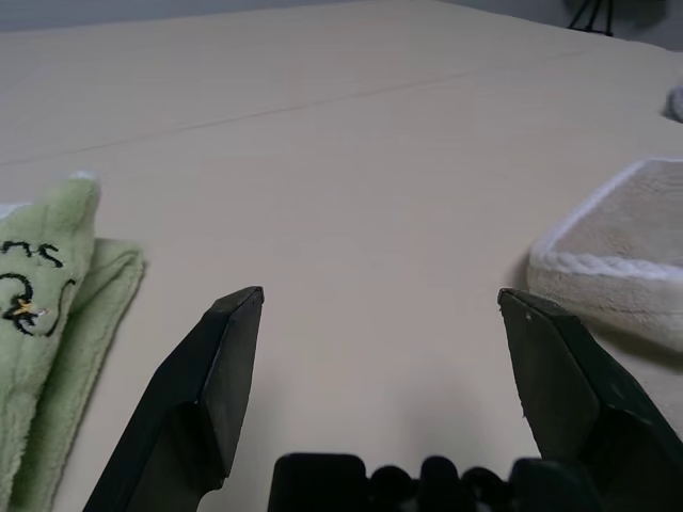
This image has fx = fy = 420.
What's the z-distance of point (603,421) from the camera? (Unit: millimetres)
75 mm

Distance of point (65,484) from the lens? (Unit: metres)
0.154 m

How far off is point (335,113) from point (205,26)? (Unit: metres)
0.478 m

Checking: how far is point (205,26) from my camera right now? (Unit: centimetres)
74.4 cm

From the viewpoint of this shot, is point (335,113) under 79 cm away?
yes

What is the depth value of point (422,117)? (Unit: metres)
0.426 m

